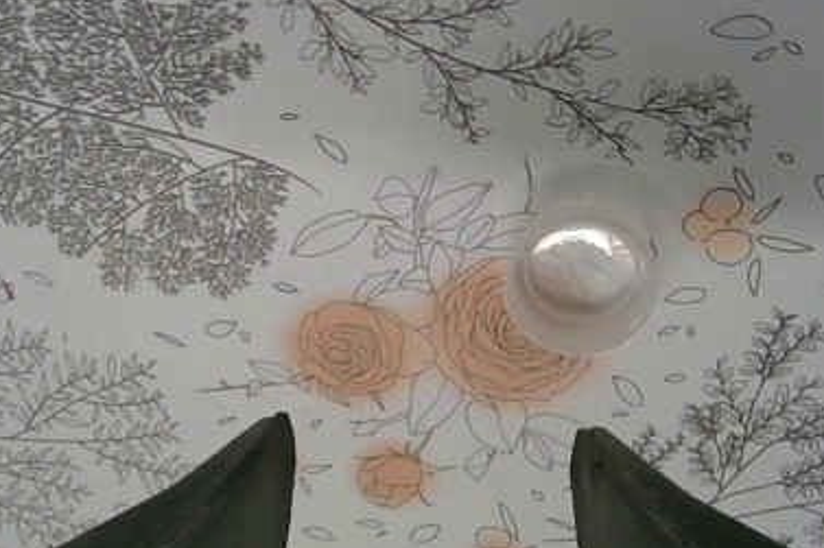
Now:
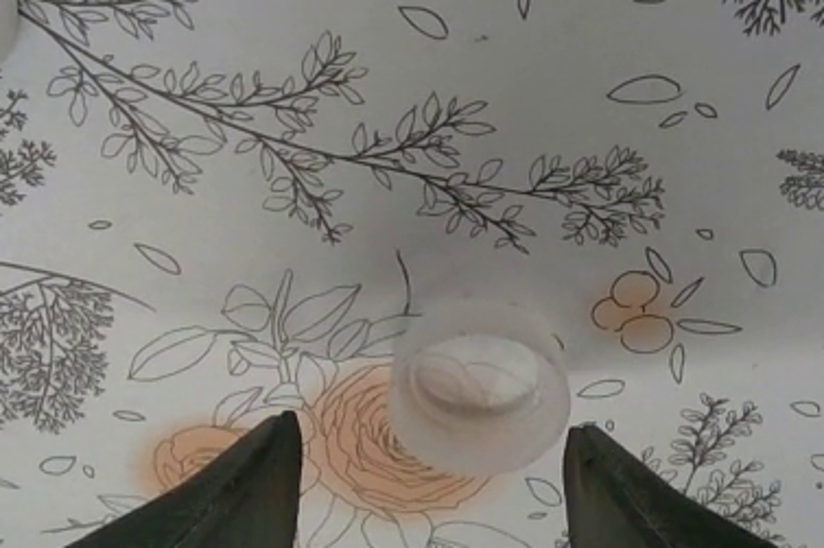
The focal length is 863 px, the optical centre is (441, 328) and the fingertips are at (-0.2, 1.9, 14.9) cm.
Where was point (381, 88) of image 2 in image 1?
[527, 14]
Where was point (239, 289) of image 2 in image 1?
[391, 179]
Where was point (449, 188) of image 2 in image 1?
[573, 103]
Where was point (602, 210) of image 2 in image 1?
[699, 131]
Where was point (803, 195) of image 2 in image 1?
out of view
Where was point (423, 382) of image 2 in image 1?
[534, 276]
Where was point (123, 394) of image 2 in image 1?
[284, 267]
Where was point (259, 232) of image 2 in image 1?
[414, 131]
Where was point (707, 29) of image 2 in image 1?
out of view
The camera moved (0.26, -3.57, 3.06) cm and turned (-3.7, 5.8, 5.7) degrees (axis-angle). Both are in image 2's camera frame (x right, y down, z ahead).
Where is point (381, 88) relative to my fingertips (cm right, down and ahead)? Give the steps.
In image 1: (527, 14)
Lens distortion: small
Without the rotation = (527, 14) rotated by (3.7, -5.8, -5.7) degrees = (405, -52)
Shift in y = -52 - 88 = -140 px
Pixels from centre = -52 - 328 = -380 px
Depth = (focal length × move down - pixels from centre × move ahead) / shift = (863 × (-3.57) - (-380) × 3.06) / (-140) = (-3080.91 - (-1162.8)) / (-140) = -1918.11 / (-140) = 13.7 cm
Right of the camera = (x - centre x) × depth / focal length = (381 - 441) × 13.7 / 863 = -1.0 cm
Down from the camera = (y - centre y) × depth / focal length = (88 - 328) × 13.7 / 863 = -3.8 cm
From the fingertips = (right, down, depth) - fingertips = (-1.0, -3.8, 13.7) - (-0.2, 1.9, 14.9) = (-0.8, -5.7, -1.2) cm
If I closed now, would that point be between the fingertips? no
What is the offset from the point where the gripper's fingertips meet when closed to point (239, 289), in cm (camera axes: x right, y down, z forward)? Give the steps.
In image 1: (391, 179)
Lens distortion: small
Without the rotation = (391, 179) rotated by (3.7, -5.8, -5.7) degrees = (284, 129)
Shift in y = 129 - 289 = -160 px
Pixels from centre = 129 - 328 = -199 px
Depth = (focal length × move down - pixels from centre × move ahead) / shift = (863 × (-3.57) - (-199) × 3.06) / (-160) = (-3080.91 - (-608.94)) / (-160) = -2471.97 / (-160) = 15.4 cm
Right of the camera = (x - centre x) × depth / focal length = (239 - 441) × 15.4 / 863 = -3.6 cm
Down from the camera = (y - centre y) × depth / focal length = (289 - 328) × 15.4 / 863 = -0.7 cm
From the fingertips = (right, down, depth) - fingertips = (-3.6, -0.7, 15.4) - (-0.2, 1.9, 14.9) = (-3.4, -2.6, 0.5) cm
If I closed now, would that point be between the fingertips? no
